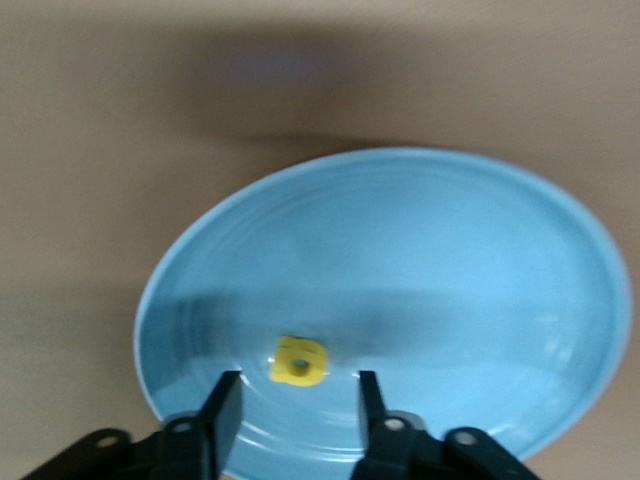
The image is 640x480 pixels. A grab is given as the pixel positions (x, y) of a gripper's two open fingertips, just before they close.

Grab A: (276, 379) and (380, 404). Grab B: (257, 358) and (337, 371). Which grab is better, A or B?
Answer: B

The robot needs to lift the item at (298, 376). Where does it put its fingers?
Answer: [[240, 354], [355, 367]]

